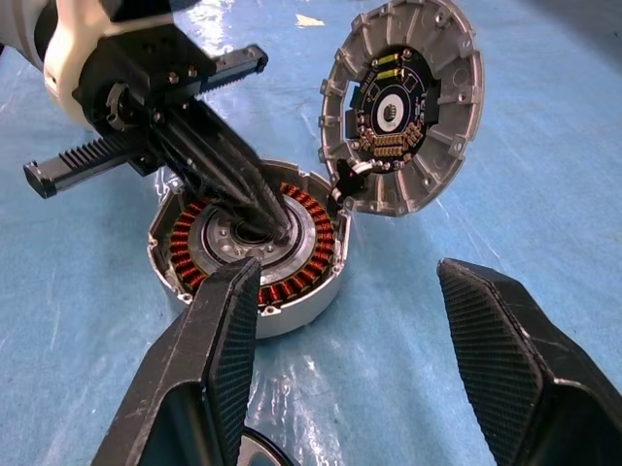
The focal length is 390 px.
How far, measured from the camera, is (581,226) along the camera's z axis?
0.760 feet

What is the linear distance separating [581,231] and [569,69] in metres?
0.22

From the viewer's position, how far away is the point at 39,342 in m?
0.17

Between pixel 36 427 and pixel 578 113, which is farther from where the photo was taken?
pixel 578 113

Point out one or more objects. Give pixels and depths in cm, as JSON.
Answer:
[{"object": "motor housing", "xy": [248, 248], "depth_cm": 17.6}, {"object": "blue sheet", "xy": [543, 195], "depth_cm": 24.8}]

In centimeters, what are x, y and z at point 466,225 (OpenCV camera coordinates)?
(9.6, -0.5, 22.9)

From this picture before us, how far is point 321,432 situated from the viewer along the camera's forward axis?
0.508ft

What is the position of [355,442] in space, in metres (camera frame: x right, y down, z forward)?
(0.020, 0.083, 0.153)

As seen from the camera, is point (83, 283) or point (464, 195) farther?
point (464, 195)

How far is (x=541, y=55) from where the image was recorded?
377mm

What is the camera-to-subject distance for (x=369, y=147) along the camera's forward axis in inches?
7.05

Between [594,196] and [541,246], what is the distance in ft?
0.22

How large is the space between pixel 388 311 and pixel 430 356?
2.8 cm

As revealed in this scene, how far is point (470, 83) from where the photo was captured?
12.9cm

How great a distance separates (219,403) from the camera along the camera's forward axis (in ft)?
0.21

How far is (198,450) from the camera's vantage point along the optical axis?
0.209 ft

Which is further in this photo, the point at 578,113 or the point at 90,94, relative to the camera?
the point at 578,113

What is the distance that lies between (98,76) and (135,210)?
3.51 inches
